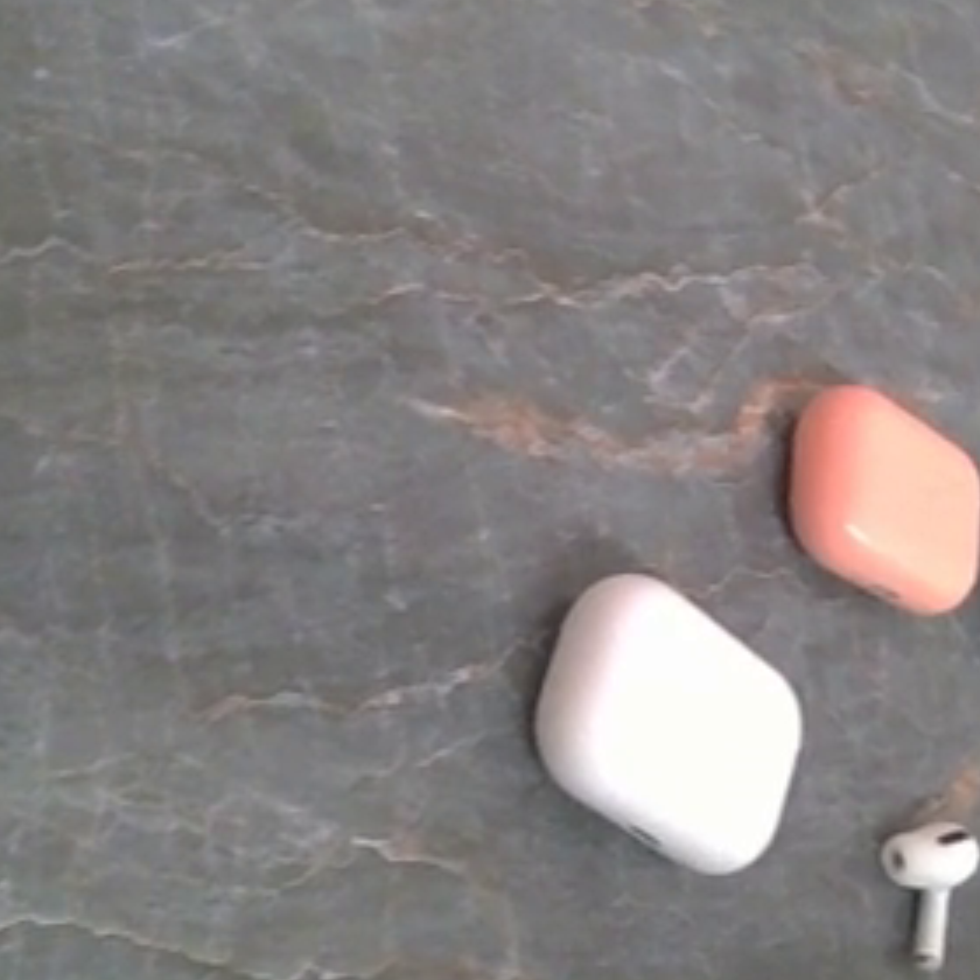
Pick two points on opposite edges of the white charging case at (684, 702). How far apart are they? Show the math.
Actual size: about 4.2 cm
Opposite edges: (609, 820), (729, 635)
Size in pixels = sqrt((729 - 609)^2 + (820 - 635)^2) = 221 px
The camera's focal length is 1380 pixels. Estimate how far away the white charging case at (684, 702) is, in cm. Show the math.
Depth = focal length * actual size / size in pixels = 1380 * 4.2 / 221 = 26.2 cm
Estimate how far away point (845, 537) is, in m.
0.307
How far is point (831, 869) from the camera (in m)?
0.306
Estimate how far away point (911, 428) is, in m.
0.324
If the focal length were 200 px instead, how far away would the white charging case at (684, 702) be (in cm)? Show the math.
Depth = focal length * actual size / size in pixels = 200 * 4.2 / 221 = 3.8 cm
